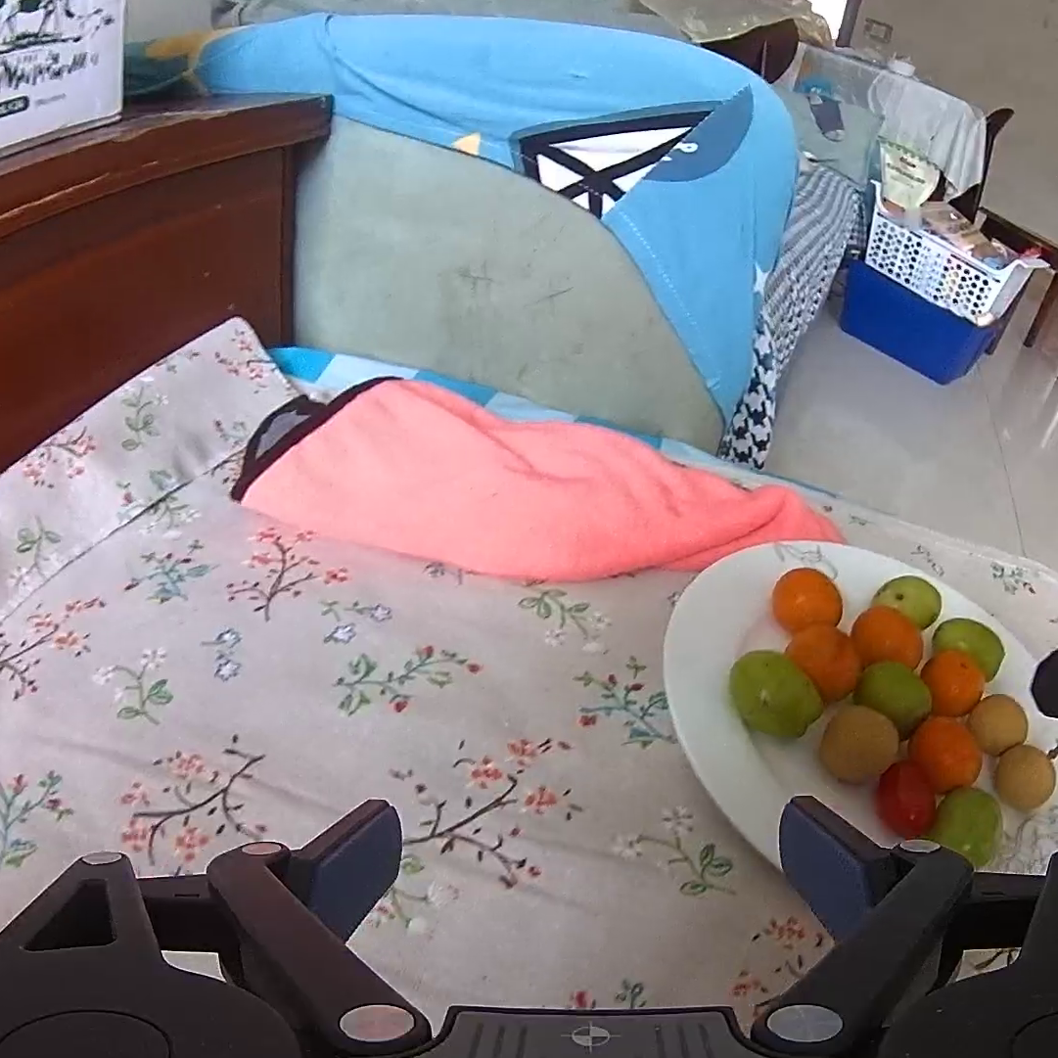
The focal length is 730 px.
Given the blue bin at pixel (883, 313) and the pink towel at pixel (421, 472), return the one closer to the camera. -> pink towel
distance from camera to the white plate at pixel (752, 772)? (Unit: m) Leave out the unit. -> 0.247
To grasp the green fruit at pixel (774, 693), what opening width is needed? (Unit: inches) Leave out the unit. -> 1.4
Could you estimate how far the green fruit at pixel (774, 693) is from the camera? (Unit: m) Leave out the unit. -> 0.255
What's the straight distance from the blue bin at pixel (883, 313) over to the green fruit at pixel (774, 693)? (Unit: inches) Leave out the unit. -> 64.9
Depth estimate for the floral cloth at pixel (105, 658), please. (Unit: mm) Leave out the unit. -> 239
